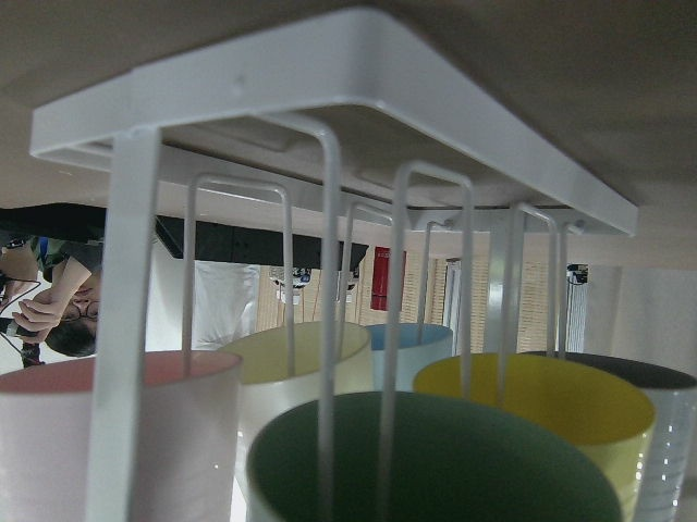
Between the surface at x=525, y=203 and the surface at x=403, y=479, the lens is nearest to the surface at x=403, y=479.
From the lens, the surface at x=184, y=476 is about 13 cm away.
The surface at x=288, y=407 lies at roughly 19 cm from the camera.
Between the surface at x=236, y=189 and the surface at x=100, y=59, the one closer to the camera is the surface at x=100, y=59.
